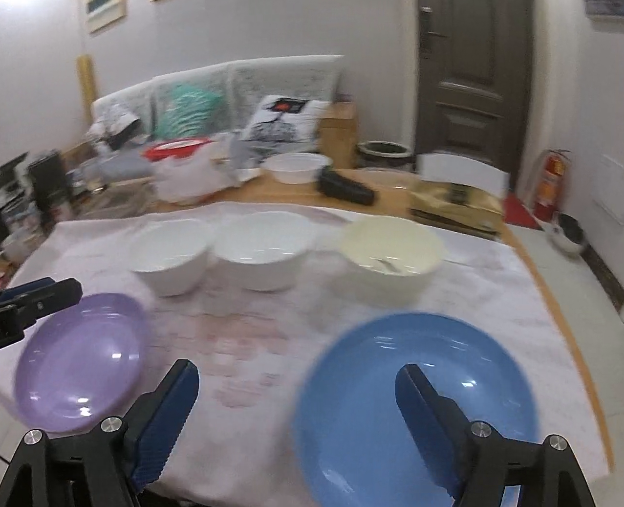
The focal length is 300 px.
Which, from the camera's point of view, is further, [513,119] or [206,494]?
[513,119]

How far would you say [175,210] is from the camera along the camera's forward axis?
54.1cm

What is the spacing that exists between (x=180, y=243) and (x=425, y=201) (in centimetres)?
36.8

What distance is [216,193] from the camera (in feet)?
2.00

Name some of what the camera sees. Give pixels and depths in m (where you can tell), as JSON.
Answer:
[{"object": "pink patterned cloth", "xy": [247, 335], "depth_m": 0.293}, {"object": "blue plate", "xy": [367, 426], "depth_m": 0.205}, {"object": "black case", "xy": [347, 190], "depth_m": 0.543}, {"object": "tissue box", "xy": [457, 198], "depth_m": 0.421}, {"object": "red lid", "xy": [178, 148], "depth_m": 0.544}, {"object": "white container", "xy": [295, 166]}]

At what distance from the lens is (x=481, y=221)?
0.41 metres

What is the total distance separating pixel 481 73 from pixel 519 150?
615mm

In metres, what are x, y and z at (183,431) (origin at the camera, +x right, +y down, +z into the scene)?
(-0.105, 0.145, 0.200)

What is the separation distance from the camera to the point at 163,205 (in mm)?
582

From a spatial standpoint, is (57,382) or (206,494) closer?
(206,494)

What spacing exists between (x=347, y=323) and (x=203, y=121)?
165.7 centimetres

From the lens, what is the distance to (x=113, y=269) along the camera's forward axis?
39.8 cm

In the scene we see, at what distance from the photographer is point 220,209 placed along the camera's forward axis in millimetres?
514

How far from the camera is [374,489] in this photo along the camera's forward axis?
16.0 cm

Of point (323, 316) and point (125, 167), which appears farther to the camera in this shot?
point (125, 167)

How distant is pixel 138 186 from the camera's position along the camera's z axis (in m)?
0.62

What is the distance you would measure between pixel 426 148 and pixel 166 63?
6.115 feet

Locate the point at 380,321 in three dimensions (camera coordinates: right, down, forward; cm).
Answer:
(6.1, 5.9, 25.5)
